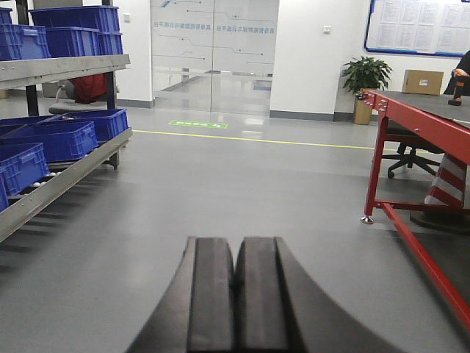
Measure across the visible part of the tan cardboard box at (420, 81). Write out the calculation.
Physical span ≈ 23.0 cm
Edge pixels: (404, 81), (441, 83)
Span in the image = sqrt((441 - 404)^2 + (83 - 81)^2) = 37 px
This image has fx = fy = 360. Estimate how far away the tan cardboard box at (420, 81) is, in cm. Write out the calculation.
Distance = focal length * physical span / span in the image = 360 * 23.0 / 37 = 223.8 cm
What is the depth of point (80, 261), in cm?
174.1
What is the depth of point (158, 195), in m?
2.507
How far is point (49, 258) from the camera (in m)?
1.756
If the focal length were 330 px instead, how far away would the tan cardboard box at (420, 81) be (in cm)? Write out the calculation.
Distance = focal length * physical span / span in the image = 330 * 23.0 / 37 = 205.1 cm
